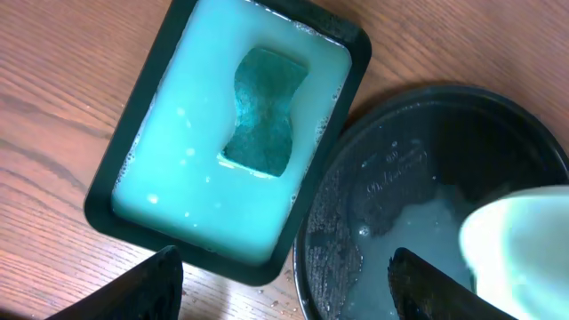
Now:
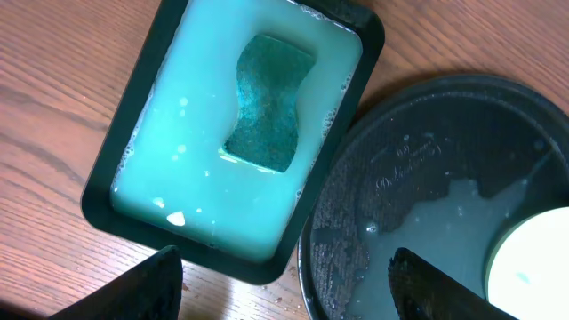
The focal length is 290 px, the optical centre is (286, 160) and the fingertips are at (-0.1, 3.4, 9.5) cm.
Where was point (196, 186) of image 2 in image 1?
[195, 191]
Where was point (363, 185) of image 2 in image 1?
[354, 189]
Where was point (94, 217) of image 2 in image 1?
[96, 221]
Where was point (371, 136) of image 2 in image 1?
[361, 143]
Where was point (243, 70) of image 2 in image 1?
[240, 81]
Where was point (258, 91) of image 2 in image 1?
[255, 100]
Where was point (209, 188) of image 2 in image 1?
[207, 193]
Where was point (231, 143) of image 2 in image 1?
[229, 149]
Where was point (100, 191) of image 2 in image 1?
[101, 196]
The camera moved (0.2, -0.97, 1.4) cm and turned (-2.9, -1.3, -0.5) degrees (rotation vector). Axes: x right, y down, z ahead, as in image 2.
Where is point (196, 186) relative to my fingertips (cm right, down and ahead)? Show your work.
Same point in image 1: (195, 191)
Lens distortion: small
Corrected for the turn = (195, 191) rotated by (2.9, 1.3, 0.5) degrees = (202, 175)
Disparity in y = 175 - 186 = -11 px
Pixels from centre = 175 - 160 = 15 px
Depth = (focal length · move down - pixels from centre · move ahead) / disparity = (290 · (-0.97) - 15 · 1.4) / (-11) = (-281.3 - 21) / (-11) = -302.3 / (-11) = 27.5 cm
Right of the camera = (x - centre x) · depth / focal length = (196 - 286) · 27.5 / 290 = -8.5 cm
Down from the camera = (y - centre y) · depth / focal length = (186 - 160) · 27.5 / 290 = 2.5 cm
From the fingertips = (right, down, depth) - fingertips = (-8.5, 2.5, 27.5) - (-0.1, 3.4, 9.5) = (-8.4, -0.9, 18.0) cm
Between the fingers? no
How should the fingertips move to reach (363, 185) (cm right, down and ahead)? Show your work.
Same point in image 1: (354, 189)
Lens distortion: small
Corrected for the turn = (354, 189) rotated by (2.9, 1.3, 0.5) degrees = (361, 175)
Disparity in y = 175 - 185 = -10 px
Pixels from centre = 175 - 160 = 15 px
Depth = (focal length · move down - pixels from centre · move ahead) / disparity = (290 · (-0.97) - 15 · 1.4) / (-10) = (-281.3 - 21) / (-10) = -302.3 / (-10) = 30.2 cm
Right of the camera = (x - centre x) · depth / focal length = (363 - 286) · 30.2 / 290 = 8.0 cm
Down from the camera = (y - centre y) · depth / focal length = (185 - 160) · 30.2 / 290 = 2.6 cm
From the fingertips = (right, down, depth) - fingertips = (8.0, 2.6, 30.2) - (-0.1, 3.4, 9.5) = (8.1, -0.8, 20.7) cm
Between the fingers? no
